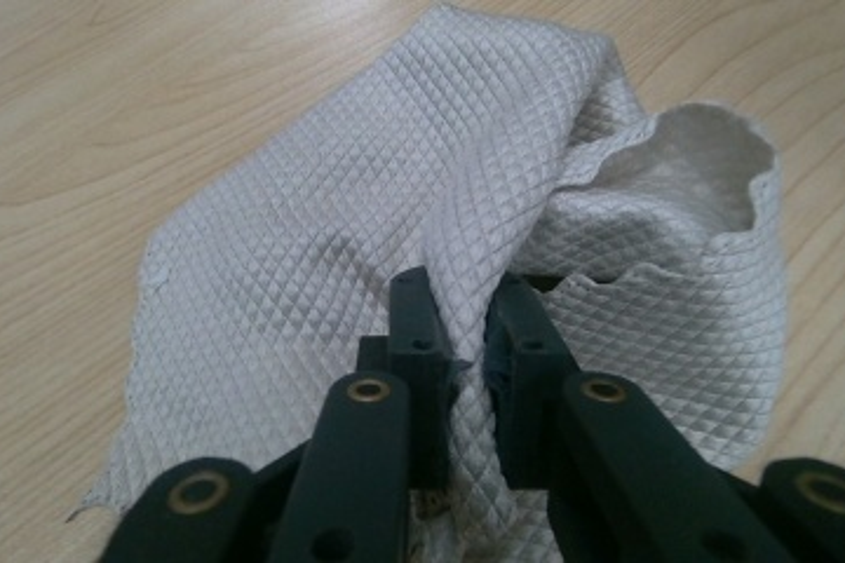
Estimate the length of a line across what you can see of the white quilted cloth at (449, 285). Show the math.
Physical span ≈ 13.8 cm
Edge pixels: (155, 236), (783, 341)
Span in pixels = √((783 - 155)² + (341 - 236)²) = 637 px
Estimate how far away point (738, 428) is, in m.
0.09
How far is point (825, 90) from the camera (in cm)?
14.3
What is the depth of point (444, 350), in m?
0.08
